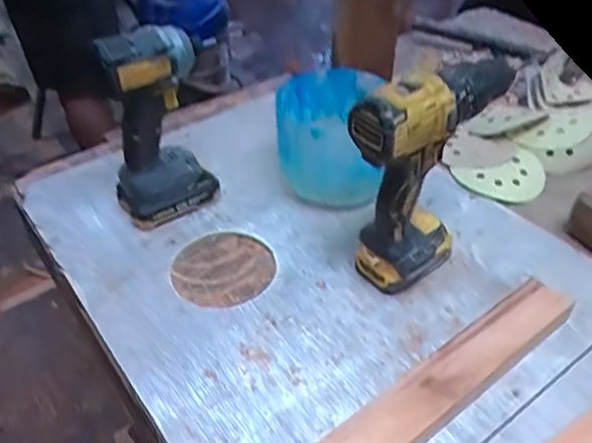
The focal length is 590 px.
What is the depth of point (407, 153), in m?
0.564
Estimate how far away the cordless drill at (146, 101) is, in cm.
66.8
